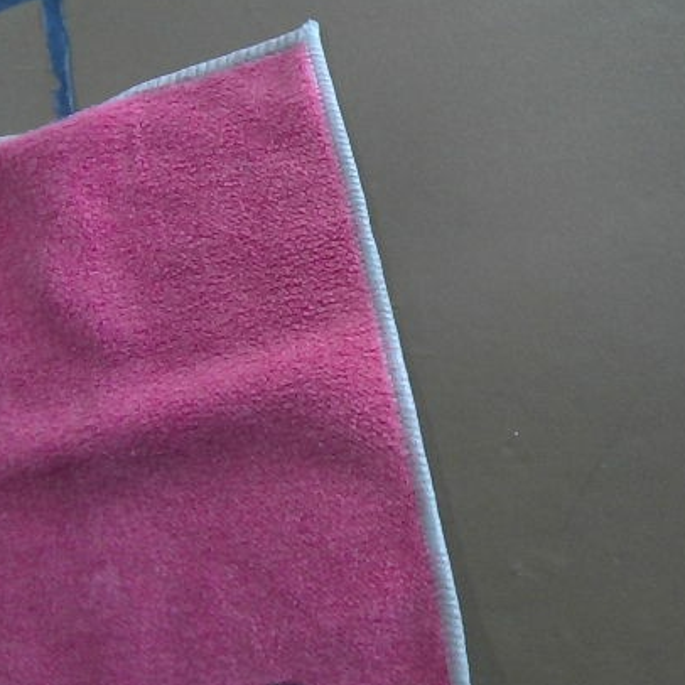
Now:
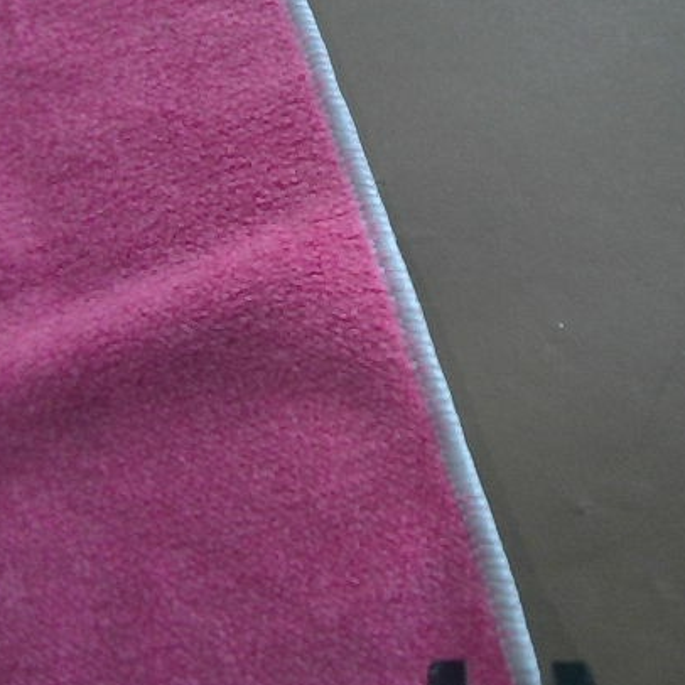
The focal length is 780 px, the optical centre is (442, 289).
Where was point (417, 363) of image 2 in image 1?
[409, 451]
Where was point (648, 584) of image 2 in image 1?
[556, 631]
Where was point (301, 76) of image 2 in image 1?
[343, 220]
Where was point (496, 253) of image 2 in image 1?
[475, 373]
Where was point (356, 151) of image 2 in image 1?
[380, 282]
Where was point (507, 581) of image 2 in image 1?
[455, 617]
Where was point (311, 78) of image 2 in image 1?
[351, 222]
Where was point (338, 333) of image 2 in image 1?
[353, 422]
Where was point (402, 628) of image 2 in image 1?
[380, 640]
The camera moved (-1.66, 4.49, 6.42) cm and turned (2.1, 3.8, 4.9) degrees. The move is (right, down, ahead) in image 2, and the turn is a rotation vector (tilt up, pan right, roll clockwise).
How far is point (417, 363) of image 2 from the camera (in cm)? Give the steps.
In image 1: (409, 451)
Lens distortion: small
Corrected for the turn = (409, 451) rotated by (-2.1, -3.8, -4.9) degrees = (372, 486)
Shift in y = 486 − 363 = 123 px
Pixels from centre = 486 − 289 = 197 px
Depth = (focal length × move down − pixels from centre × move ahead) ÷ shift = (780 × 4.49 − 197 × 6.42) ÷ 123 = (3502.2 − 1264.74) ÷ 123 = 2237.46 ÷ 123 = 18.2 cm
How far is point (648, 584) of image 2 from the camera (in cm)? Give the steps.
In image 1: (556, 631)
Lens distortion: small
Corrected for the turn = (556, 631) rotated by (-2.1, -3.8, -4.9) degrees = (535, 653)
Shift in x = 535 − 648 = -113 px
Pixels from centre = 535 − 442 = 93 px
Depth = (focal length × move right − pixels from centre × move ahead) ÷ shift = (780 × (-1.66) − 93 × 6.42) ÷ (-113) = (-1294.8 − 597.06) ÷ (-113) = -1891.86 ÷ (-113) = 16.7 cm
